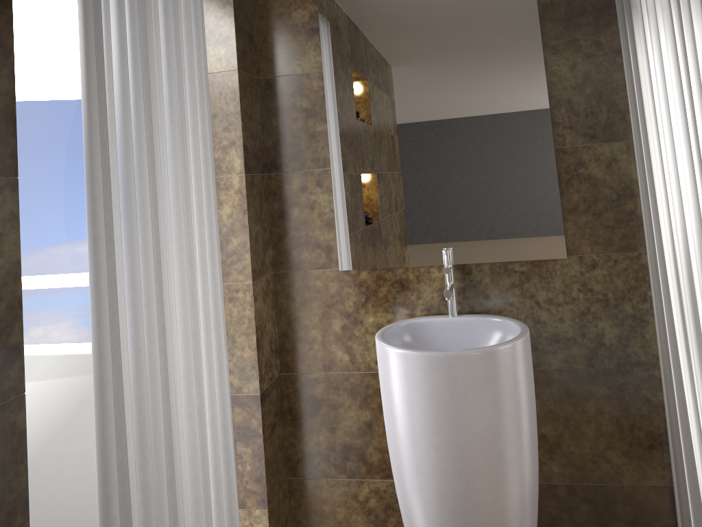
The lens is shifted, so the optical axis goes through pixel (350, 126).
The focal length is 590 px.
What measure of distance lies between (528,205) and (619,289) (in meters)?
0.38

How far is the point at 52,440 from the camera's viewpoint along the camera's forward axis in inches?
76.4

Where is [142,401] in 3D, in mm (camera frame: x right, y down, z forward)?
(-423, 558, 1205)

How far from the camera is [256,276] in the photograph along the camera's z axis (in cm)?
199

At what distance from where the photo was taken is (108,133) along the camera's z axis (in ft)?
4.01

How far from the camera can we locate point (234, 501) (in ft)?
5.04

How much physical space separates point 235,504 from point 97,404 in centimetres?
66

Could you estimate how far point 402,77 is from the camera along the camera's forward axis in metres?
2.09

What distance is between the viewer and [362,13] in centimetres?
214

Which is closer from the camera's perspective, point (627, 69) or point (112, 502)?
point (112, 502)

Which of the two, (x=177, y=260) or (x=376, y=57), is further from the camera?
(x=376, y=57)

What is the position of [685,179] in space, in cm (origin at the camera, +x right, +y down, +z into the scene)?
(105, 16, 185)

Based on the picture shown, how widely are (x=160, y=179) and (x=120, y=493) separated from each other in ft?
2.04

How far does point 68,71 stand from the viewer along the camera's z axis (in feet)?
6.73

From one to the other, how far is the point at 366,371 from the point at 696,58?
59.0 inches

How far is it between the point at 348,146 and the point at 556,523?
138 centimetres

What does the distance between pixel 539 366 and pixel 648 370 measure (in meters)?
0.33

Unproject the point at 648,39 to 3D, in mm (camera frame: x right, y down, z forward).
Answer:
(968, -285, 1930)

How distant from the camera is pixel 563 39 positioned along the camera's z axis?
6.55ft

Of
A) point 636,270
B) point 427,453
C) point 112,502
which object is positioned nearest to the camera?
point 112,502

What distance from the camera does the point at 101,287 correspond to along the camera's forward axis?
3.69ft

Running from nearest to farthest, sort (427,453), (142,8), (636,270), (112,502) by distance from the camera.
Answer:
(112,502) < (142,8) < (427,453) < (636,270)
